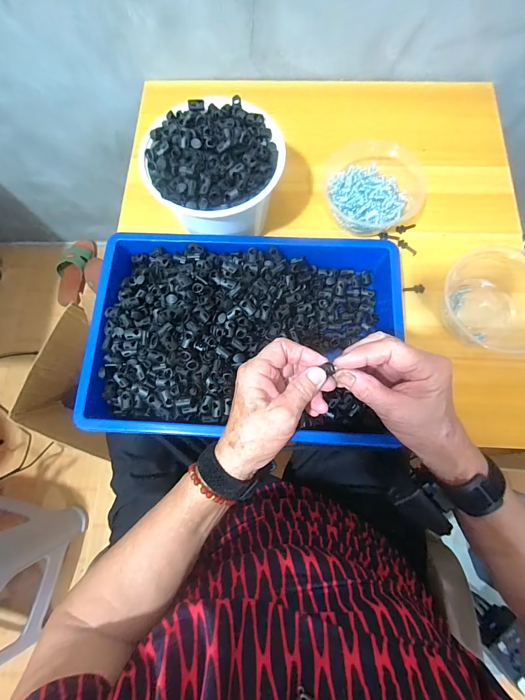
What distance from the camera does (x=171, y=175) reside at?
0.361 m

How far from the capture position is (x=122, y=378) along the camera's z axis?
372 millimetres

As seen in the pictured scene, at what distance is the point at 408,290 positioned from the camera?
1.469ft

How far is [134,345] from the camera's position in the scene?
363mm

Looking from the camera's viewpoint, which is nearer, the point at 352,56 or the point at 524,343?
the point at 524,343

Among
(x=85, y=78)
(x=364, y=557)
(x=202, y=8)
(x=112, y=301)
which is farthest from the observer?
(x=85, y=78)

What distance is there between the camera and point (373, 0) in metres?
0.440

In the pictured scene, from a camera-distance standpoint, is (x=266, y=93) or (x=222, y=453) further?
(x=266, y=93)

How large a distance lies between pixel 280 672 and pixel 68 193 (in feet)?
3.443

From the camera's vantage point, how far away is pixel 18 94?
58.8 cm

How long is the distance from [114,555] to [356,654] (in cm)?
21.3

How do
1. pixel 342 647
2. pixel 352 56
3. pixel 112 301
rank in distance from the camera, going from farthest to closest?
1. pixel 352 56
2. pixel 112 301
3. pixel 342 647

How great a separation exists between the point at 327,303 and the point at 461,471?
0.778 feet

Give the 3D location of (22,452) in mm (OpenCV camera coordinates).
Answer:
(-659, 281, 864)

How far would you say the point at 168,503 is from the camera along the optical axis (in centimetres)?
28.7

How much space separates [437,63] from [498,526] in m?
0.668

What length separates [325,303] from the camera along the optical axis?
418 millimetres

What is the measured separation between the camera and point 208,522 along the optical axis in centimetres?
29.7

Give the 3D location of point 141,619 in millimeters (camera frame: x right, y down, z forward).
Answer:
(-107, 238, 279)

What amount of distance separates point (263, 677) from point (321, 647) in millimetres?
48

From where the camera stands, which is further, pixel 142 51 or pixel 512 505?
pixel 142 51

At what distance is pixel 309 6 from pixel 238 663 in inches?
29.74

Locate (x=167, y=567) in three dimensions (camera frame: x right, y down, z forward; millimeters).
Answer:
(-85, 194, 282)
